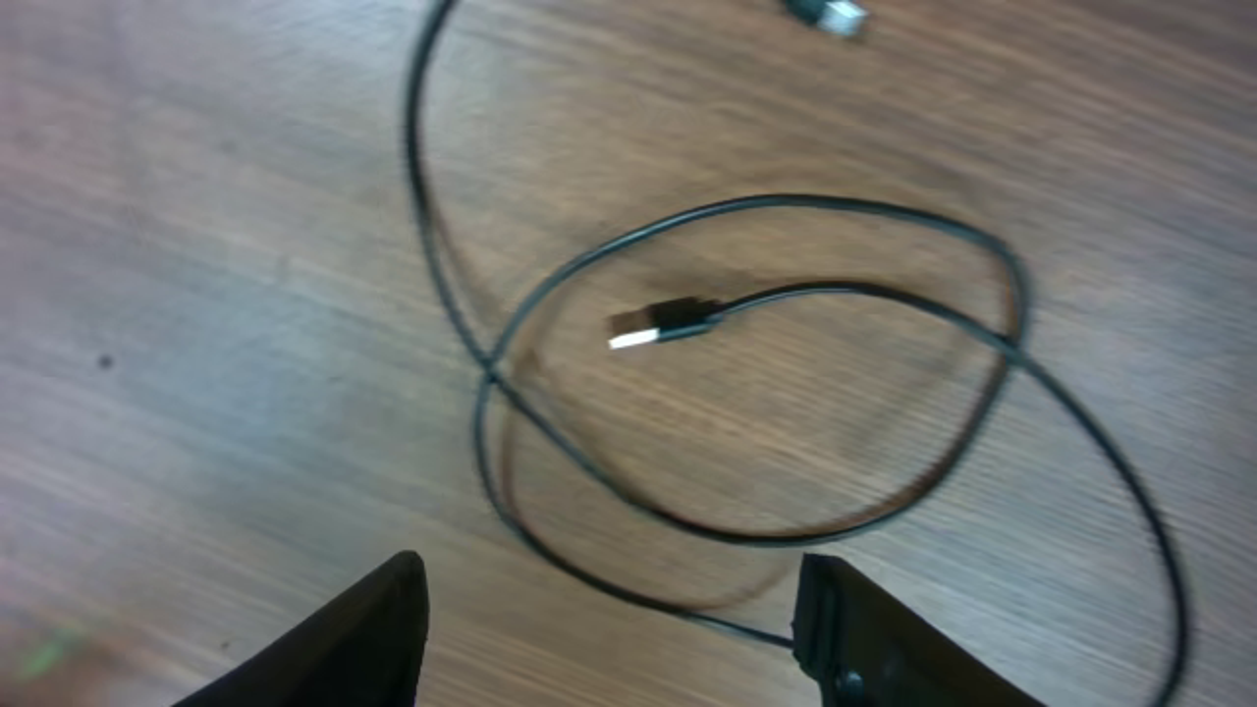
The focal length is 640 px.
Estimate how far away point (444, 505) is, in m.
0.26
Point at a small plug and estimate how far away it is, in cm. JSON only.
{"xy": [674, 321], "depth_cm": 20.2}
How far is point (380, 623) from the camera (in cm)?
7.6
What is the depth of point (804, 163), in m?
0.18
